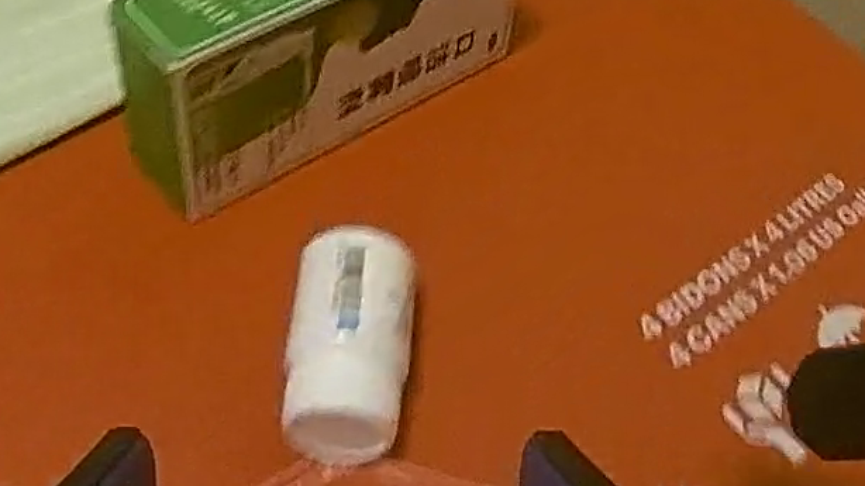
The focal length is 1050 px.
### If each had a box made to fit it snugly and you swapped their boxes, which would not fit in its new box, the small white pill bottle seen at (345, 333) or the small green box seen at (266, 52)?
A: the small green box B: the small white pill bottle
A

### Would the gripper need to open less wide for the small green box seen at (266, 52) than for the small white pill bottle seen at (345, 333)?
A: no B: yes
A

